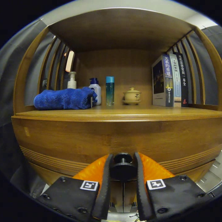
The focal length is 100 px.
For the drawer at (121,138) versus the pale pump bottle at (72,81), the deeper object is the pale pump bottle.
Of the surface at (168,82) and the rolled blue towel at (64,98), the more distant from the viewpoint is the surface at (168,82).
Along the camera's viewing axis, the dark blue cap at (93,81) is 45.1 cm out.
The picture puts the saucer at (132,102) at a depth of 43.9 cm.
